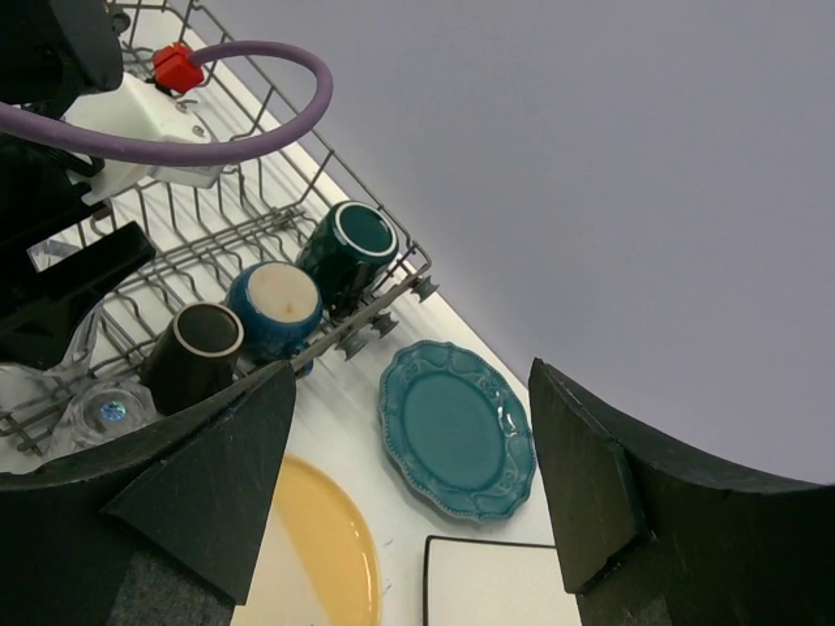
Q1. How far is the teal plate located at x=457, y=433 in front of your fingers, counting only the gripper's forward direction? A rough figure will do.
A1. 0.17 metres

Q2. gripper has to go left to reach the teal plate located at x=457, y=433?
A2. no

